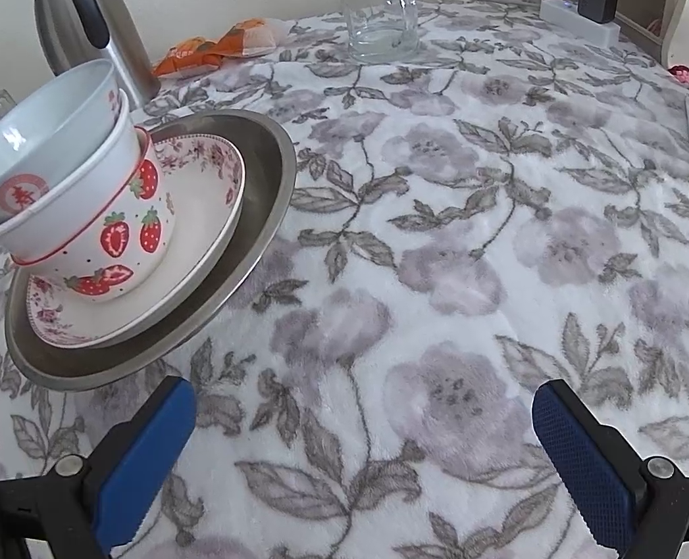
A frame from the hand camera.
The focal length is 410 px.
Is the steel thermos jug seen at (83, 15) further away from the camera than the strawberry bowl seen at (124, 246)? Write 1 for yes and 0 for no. 1
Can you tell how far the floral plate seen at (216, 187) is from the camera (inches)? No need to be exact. 10in.
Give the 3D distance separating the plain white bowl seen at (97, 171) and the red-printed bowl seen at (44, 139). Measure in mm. 33mm.
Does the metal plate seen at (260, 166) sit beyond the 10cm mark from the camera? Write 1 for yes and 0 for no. 1
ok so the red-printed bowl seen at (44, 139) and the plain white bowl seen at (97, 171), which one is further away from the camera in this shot The plain white bowl.
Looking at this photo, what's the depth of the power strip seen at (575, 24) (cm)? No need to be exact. 39cm.
